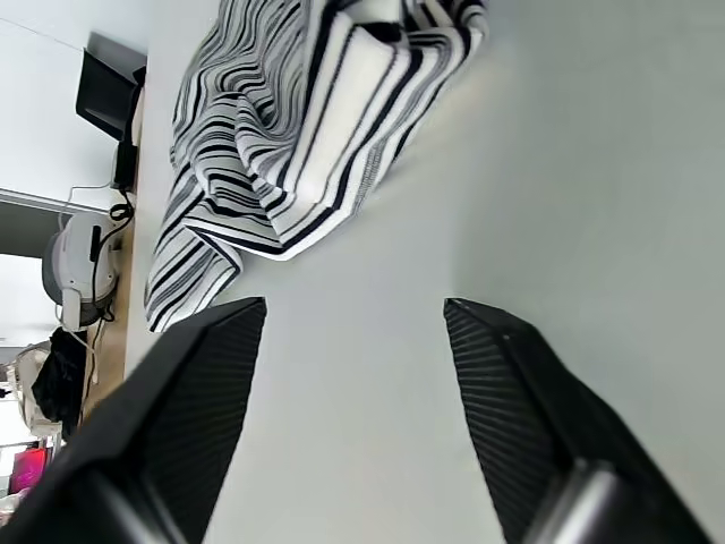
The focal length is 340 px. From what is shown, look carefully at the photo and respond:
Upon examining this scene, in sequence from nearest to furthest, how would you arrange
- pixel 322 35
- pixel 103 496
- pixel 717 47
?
1. pixel 103 496
2. pixel 717 47
3. pixel 322 35

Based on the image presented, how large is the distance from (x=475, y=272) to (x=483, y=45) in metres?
0.075

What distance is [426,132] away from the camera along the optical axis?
0.126 m

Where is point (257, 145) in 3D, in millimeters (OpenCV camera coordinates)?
(-50, -69, 163)

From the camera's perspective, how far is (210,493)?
0.066m

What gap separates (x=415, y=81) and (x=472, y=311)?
0.076 meters

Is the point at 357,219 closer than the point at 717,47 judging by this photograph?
No

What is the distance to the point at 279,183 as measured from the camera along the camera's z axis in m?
0.146

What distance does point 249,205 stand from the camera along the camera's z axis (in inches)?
7.11

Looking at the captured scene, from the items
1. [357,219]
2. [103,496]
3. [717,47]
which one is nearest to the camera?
[103,496]

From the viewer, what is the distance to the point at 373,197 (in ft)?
0.466

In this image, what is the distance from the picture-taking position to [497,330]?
0.069 metres

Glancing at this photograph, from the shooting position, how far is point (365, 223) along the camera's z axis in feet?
0.470

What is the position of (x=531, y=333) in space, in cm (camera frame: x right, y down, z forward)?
(3.3, 0.8, 6.8)

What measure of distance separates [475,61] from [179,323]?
0.119 meters

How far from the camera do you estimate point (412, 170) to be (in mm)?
129

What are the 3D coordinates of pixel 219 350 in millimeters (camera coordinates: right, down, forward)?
(-30, 13, 72)

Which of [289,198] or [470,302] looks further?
[289,198]

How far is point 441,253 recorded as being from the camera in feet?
0.375

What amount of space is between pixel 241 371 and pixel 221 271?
5.18 inches

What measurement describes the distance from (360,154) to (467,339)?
81 mm

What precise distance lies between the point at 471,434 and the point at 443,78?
10.8 cm

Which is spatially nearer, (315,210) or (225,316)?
(225,316)
